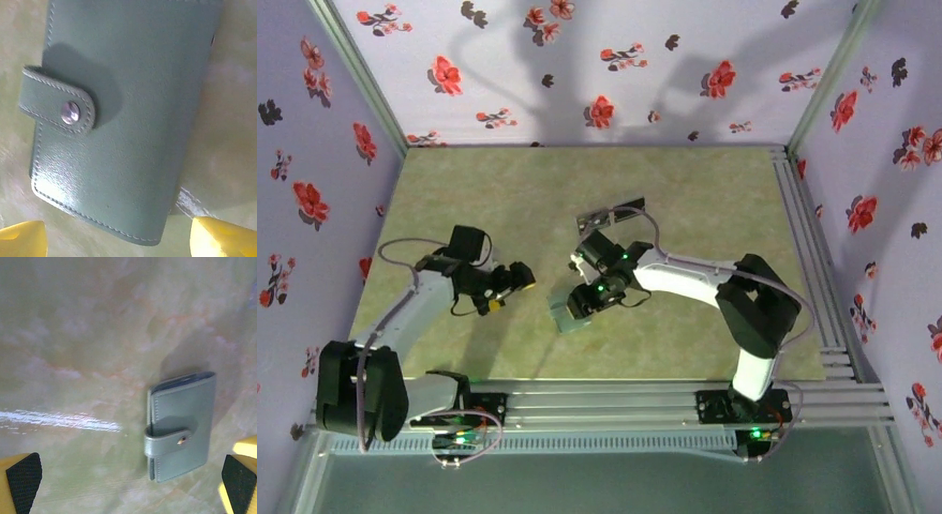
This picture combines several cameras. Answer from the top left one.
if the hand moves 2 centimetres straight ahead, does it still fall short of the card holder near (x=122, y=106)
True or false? true
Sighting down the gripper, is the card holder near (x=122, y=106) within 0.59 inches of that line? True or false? false
